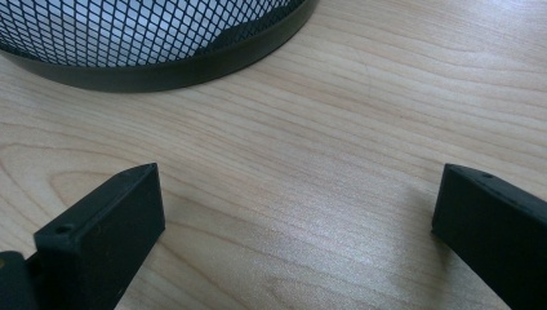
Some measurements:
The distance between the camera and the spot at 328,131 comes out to 0.146m.
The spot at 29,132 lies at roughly 0.148m from the camera.
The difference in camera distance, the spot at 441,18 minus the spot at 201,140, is 0.041m.
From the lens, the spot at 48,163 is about 0.139m away.
